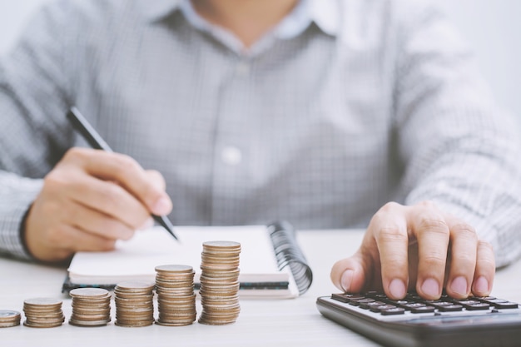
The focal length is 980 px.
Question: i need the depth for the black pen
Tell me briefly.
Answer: Estimated at 73 cm.

